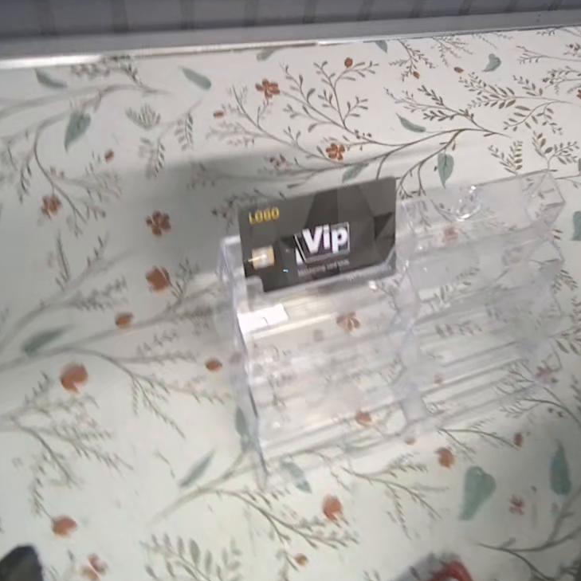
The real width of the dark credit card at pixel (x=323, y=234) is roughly 1.7 in.
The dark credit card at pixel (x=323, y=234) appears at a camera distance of 10.8 in.
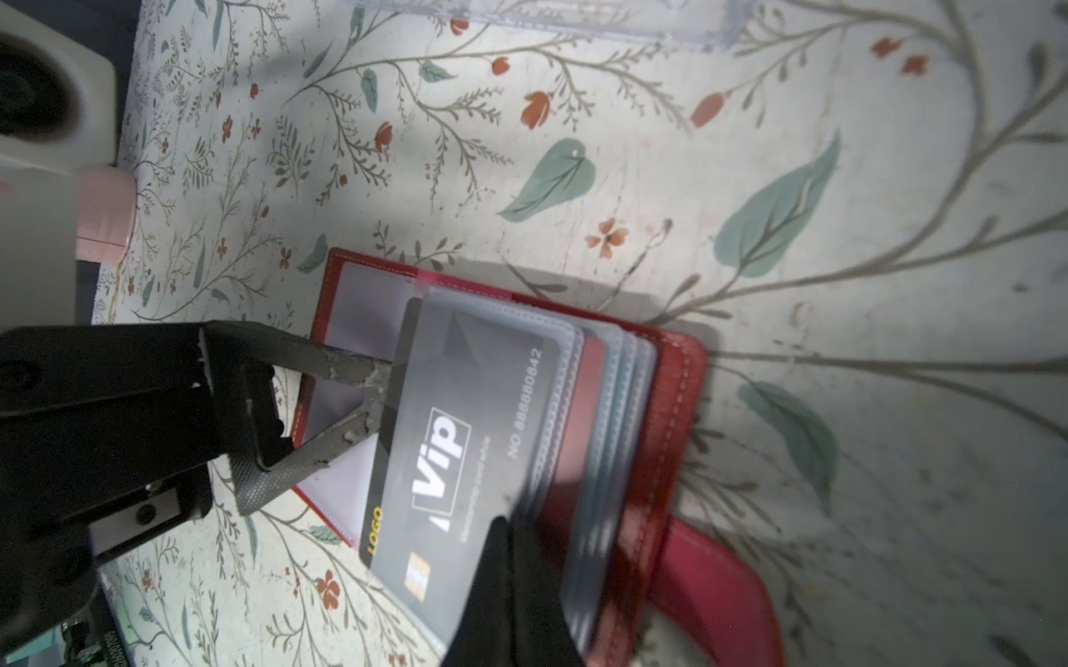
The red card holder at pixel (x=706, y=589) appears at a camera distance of 3.4 in.
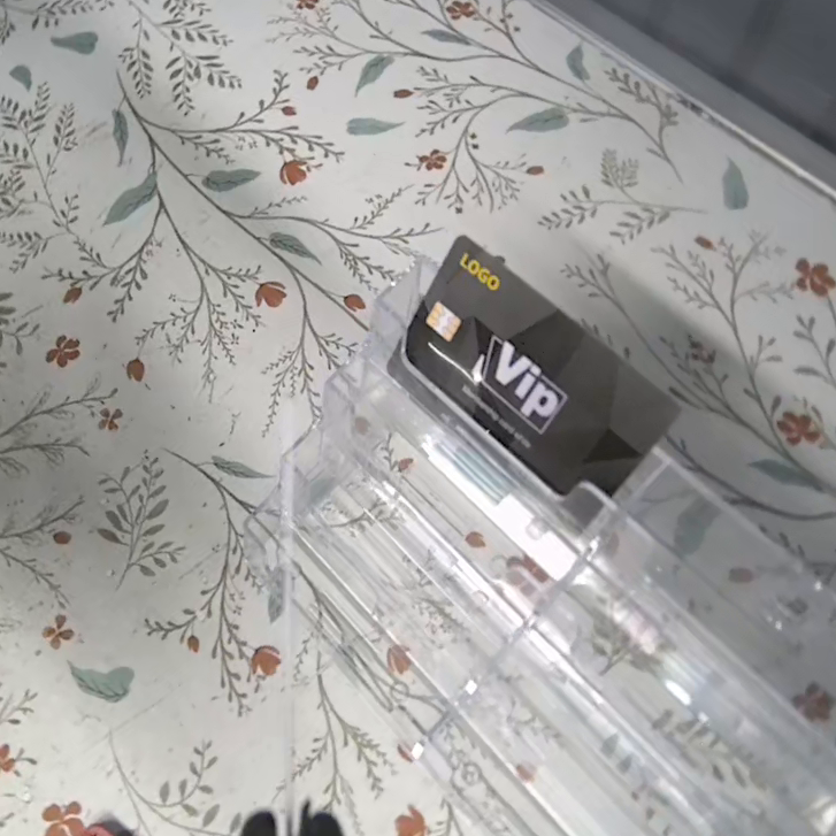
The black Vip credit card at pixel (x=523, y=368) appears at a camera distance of 9.7 in.
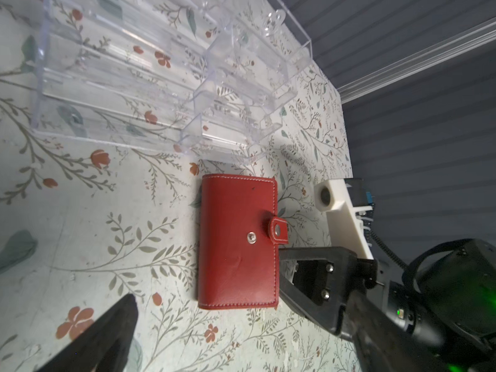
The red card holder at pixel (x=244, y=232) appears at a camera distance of 7.1 in.
